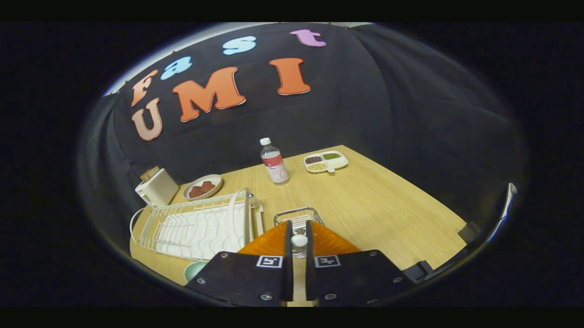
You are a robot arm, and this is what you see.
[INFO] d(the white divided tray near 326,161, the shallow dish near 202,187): 52 centimetres.
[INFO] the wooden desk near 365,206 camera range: 33 centimetres.
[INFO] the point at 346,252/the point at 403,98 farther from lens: The point at 403,98.
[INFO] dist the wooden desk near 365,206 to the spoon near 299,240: 29 centimetres.
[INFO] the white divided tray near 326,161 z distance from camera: 57 centimetres.
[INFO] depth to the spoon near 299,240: 11 centimetres.
